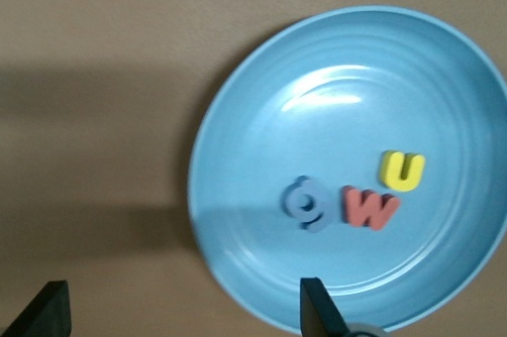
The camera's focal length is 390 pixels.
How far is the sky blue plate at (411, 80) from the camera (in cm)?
23.5
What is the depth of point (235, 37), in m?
0.23
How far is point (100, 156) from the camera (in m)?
0.23
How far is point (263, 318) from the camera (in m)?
0.23
